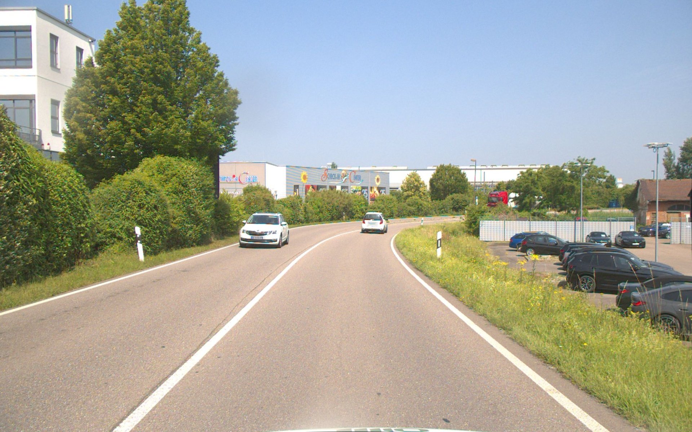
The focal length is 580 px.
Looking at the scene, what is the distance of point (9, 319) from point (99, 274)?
17.6 ft

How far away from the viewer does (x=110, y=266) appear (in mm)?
15160

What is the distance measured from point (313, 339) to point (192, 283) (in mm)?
6300

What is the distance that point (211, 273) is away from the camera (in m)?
14.9

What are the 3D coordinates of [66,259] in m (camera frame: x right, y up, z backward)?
(-6.79, -1.08, -13.87)

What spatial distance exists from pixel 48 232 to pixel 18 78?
2992 cm

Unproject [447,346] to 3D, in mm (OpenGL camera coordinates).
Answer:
(1159, -1542, -7020)

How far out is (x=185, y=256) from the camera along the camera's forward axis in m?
19.7

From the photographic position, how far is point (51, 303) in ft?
32.1

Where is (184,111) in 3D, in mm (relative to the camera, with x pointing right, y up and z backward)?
(-7207, 4171, -25138)

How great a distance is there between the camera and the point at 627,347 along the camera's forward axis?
6.17 meters

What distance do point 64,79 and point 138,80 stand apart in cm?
2005

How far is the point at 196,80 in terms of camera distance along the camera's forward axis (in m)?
24.7

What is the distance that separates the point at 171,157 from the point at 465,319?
18069 mm

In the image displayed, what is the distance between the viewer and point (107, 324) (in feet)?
26.1

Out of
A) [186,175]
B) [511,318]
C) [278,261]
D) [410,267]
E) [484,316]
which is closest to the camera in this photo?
[511,318]

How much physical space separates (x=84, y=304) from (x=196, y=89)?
16917mm

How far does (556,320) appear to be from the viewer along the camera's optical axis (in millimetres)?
7610

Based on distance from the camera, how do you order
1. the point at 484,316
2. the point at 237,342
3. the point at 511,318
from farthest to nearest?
the point at 484,316
the point at 511,318
the point at 237,342

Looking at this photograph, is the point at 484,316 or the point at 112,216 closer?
the point at 484,316

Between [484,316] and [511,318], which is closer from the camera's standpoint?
[511,318]

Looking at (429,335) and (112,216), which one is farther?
(112,216)

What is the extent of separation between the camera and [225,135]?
87.7 ft
